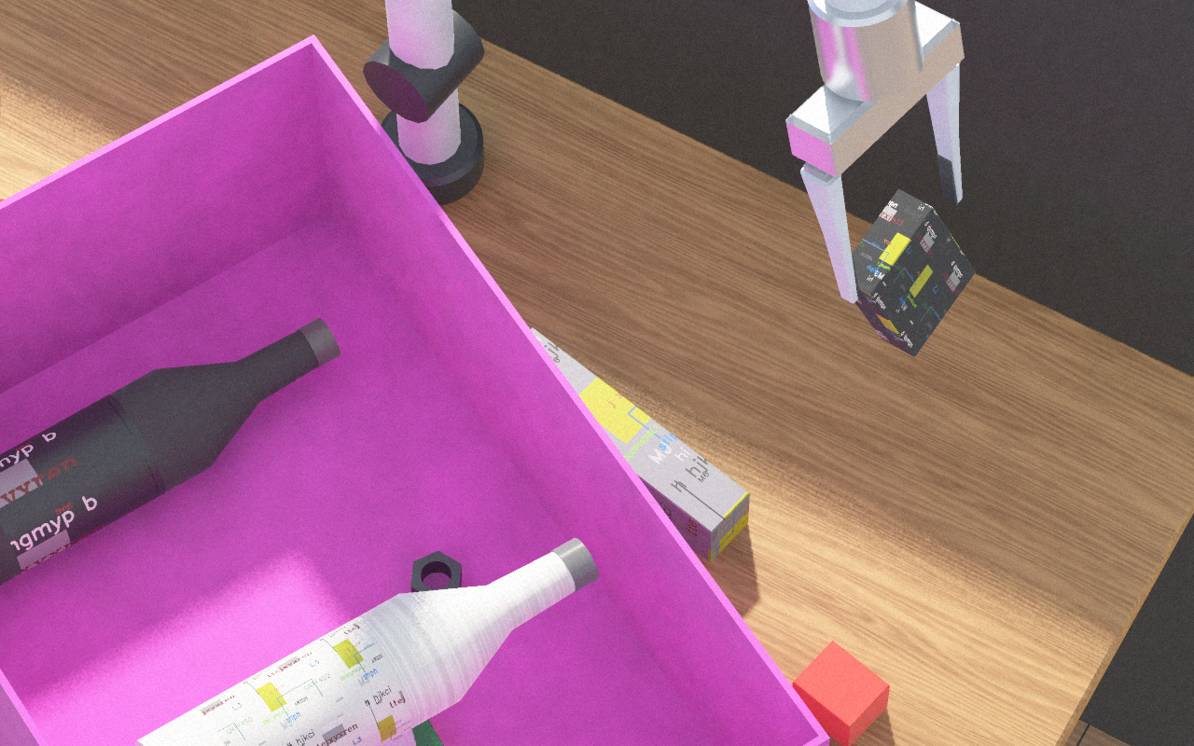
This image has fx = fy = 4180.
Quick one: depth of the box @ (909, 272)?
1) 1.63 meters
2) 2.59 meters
2) 2.59 meters

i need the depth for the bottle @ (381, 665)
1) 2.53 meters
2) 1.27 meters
1) 2.53 meters

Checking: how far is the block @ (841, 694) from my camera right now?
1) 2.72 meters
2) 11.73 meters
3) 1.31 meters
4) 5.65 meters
1) 2.72 meters

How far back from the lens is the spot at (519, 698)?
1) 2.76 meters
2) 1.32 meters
1) 2.76 meters

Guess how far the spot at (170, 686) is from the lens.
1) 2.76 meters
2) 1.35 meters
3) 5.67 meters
1) 2.76 meters

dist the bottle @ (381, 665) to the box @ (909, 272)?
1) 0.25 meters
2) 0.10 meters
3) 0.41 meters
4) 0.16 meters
3) 0.41 meters

